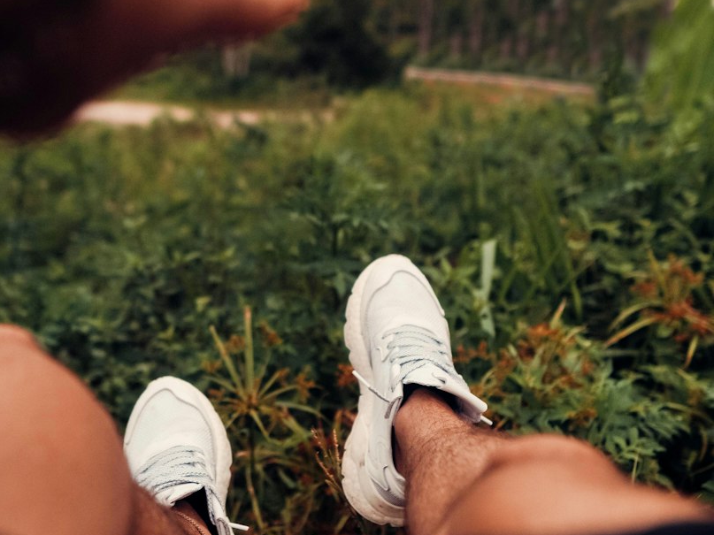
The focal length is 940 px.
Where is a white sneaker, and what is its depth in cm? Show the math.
Pixel: (385, 370)
Endpoints: (377, 524), (406, 259)
Size in the image = √((406 − 377)² + (524 − 259)²) = 267 px
True size ≈ 27.8 cm
Depth = focal length × true size / size in the image = 940 × 27.8 / 267 = 97.9 cm
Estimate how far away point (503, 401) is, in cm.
100.2
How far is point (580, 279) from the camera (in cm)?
127.9
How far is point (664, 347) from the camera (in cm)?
110.2
